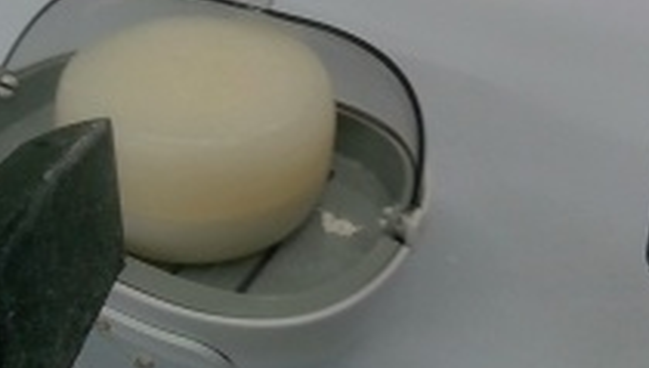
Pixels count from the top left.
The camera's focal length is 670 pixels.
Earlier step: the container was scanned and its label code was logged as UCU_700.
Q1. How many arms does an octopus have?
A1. An octopus has eight arms.

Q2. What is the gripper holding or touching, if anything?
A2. Possibly the cream-coloured block; contact is unclear

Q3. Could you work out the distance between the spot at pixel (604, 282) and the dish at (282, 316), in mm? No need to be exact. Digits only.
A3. 92

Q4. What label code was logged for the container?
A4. UCU_700

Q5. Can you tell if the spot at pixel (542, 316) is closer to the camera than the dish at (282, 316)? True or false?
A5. false

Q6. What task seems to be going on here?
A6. The gripper seems to be picking up or putting down a block at an open container.

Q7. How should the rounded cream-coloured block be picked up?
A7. Grip it gently but firmly around its sides, as its smooth surface could slip.

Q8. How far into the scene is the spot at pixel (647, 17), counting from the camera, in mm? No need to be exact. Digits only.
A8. 220

